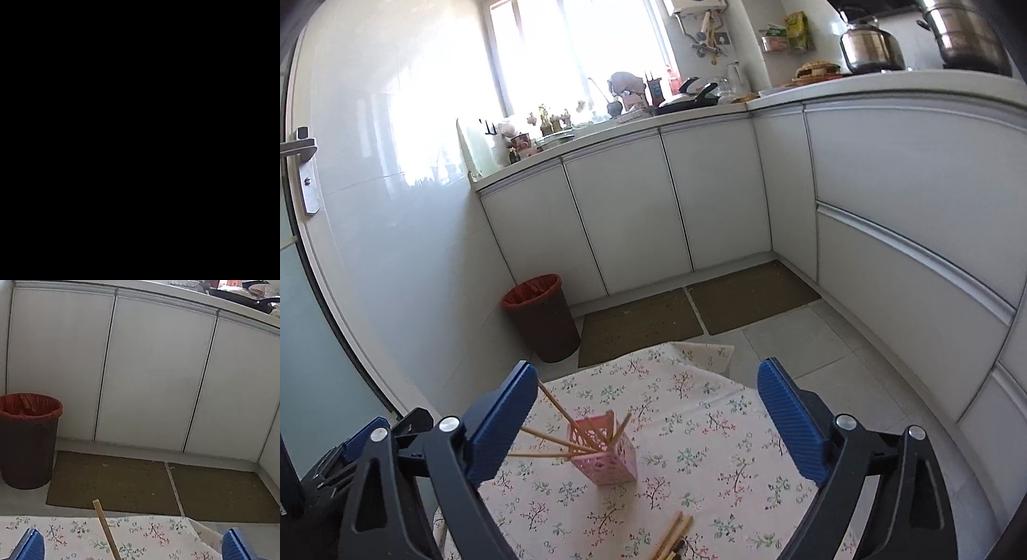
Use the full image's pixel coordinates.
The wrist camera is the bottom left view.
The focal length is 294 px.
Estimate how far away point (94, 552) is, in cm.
51.2
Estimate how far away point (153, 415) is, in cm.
123.0
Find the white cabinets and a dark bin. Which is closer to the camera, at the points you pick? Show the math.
White cabinets: at (159, 376), depth ≈ 114.1 cm
Dark bin: at (26, 441), depth ≈ 93.2 cm
Depths: 93.2 < 114.1
Answer: dark bin
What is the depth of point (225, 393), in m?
1.194
